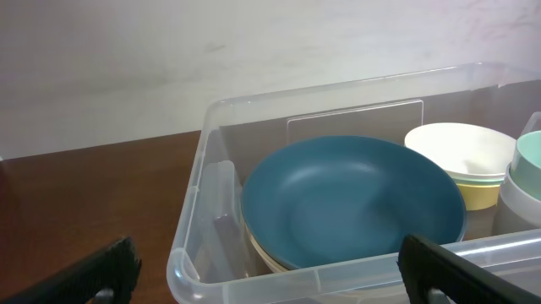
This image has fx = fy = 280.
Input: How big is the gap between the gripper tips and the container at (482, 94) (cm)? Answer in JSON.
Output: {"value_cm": 41.8}
